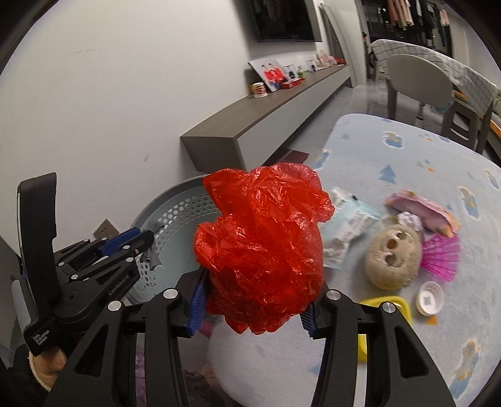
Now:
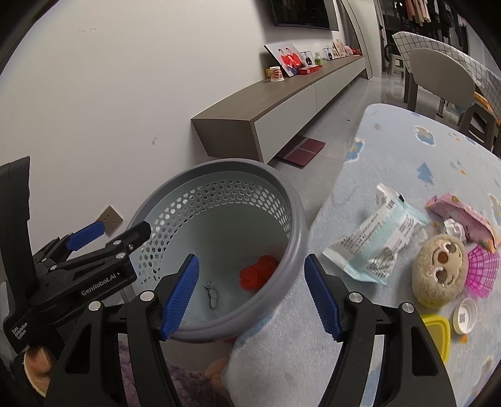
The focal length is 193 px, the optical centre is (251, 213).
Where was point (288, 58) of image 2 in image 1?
[271, 73]
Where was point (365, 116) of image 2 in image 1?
[336, 128]
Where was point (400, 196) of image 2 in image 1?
[353, 196]
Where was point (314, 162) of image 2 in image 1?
hidden
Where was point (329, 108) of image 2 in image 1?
[313, 119]
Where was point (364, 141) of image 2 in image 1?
[331, 151]
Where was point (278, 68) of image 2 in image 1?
[261, 84]
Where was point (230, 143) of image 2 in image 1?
[217, 158]
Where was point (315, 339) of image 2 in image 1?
hidden
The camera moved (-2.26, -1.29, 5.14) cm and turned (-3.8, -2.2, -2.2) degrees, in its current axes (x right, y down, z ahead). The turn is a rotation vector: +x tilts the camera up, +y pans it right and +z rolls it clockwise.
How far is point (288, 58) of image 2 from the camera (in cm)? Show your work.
Same point in image 1: (271, 73)
Lens distortion: too large to triangulate
Estimated depth ≈ 85.2 cm
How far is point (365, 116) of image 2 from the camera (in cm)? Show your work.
Same point in image 1: (336, 128)
Lens distortion: too large to triangulate
Estimated depth ≈ 34.1 cm
